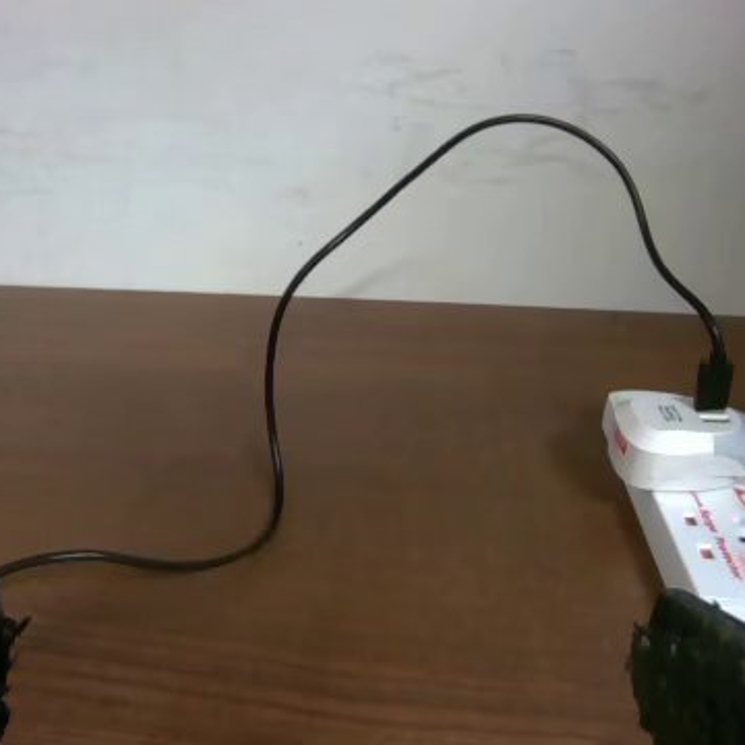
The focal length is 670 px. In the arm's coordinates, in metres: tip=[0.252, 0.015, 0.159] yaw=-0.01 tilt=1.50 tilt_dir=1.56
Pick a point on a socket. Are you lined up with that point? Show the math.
Socket: pixel (731, 526)
Where the gripper would land, going straight down: below the picture
Offset right in the picture ~ 0.184 m
Offset up in the picture ~ 0.172 m
Picture right, in the arm's axes = (cos(yaw), sin(yaw)) = (cos(-0.01), sin(-0.01)) = (1.000, -0.010)
Picture up, in the arm's axes = (-sin(yaw), cos(yaw)) = (0.010, 1.000)
Move = offset right * picture right + offset up * picture up = 0.184 * (1.000, -0.010) + 0.172 * (0.010, 1.000) = (0.186, 0.170) m
Target = tip + move = (0.252, 0.015) + (0.186, 0.170) = (0.438, 0.185) m
Length of the move = sqrt(0.186**2 + 0.170**2) = 0.252 m
Lined up (within 0.02 m)? 0.252 >= 0.02, so no
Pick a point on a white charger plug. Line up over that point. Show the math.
White charger plug: pixel (671, 431)
Where the gripper would land, going straight down: below the picture
Offset right in the picture ~ 0.178 m
Offset up in the picture ~ 0.229 m
Picture right, in the arm's axes = (cos(yaw), sin(yaw)) = (cos(-0.01), sin(-0.01)) = (1.000, -0.010)
Picture up, in the arm's axes = (-sin(yaw), cos(yaw)) = (0.010, 1.000)
Move = offset right * picture right + offset up * picture up = 0.178 * (1.000, -0.010) + 0.229 * (0.010, 1.000) = (0.180, 0.227) m
Target = tip + move = (0.252, 0.015) + (0.180, 0.227) = (0.432, 0.242) m
Length of the move = sqrt(0.180**2 + 0.227**2) = 0.290 m
Lined up before moving (within 0.02 m)? 0.290 >= 0.02, so no
